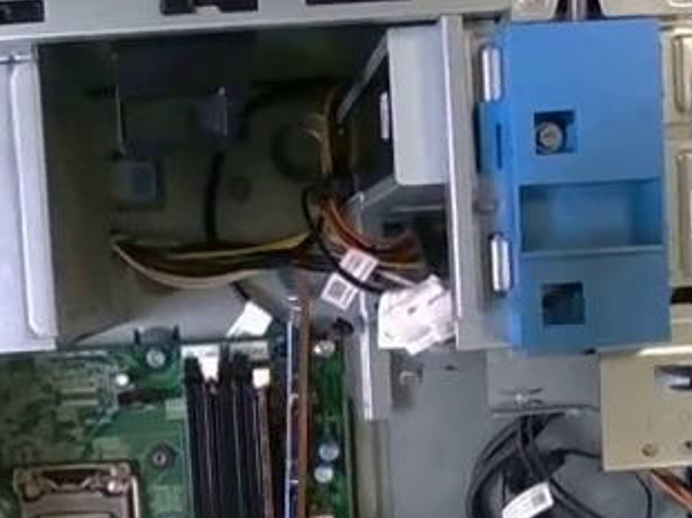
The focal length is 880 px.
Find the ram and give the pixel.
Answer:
(299, 459)

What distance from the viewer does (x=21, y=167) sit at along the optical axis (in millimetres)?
225

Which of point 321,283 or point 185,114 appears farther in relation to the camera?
point 321,283

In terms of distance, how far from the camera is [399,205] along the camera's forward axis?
0.302m

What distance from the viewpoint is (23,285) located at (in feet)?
0.734

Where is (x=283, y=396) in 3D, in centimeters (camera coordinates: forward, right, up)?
(36.9, -2.7, -5.8)

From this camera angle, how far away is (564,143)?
0.781ft

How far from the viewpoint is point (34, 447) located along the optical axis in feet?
1.179

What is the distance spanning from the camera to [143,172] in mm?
377

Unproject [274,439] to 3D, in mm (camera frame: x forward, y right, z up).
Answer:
(367, -30, -76)

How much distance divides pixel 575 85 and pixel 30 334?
0.502ft

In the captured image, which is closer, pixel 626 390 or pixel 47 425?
pixel 626 390

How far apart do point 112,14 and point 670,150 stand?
14.8 cm

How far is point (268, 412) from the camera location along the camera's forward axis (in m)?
0.367

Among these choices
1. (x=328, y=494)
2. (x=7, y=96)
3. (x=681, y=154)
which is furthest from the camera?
(x=328, y=494)

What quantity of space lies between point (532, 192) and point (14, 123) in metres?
0.135

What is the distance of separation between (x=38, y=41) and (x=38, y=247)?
0.053 m

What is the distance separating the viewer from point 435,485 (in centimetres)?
39.9
